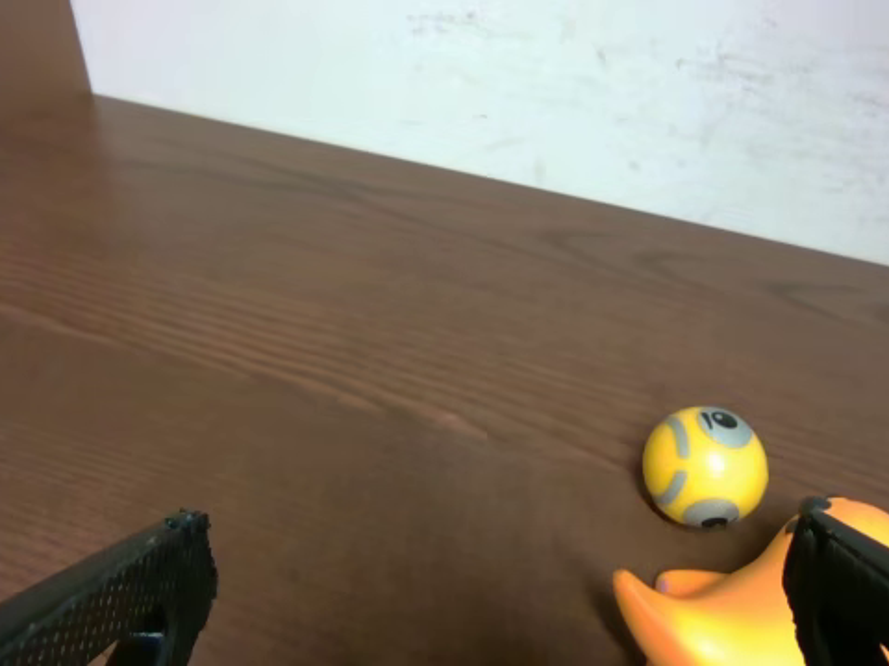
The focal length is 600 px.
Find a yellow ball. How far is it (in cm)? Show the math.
Location: (702, 452)
Opposite edges: (643, 467), (765, 467)
Apparent size = 765 - 643 = 122 px
Physical size ≈ 5.6 cm
Distance = focal length × physical size / apparent size = 600 × 5.6 / 122 = 27.5 cm
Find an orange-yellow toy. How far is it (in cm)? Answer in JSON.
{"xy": [715, 618], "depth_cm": 20.2}
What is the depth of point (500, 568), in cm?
27.0
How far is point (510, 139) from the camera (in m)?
0.602
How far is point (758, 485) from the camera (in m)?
0.279
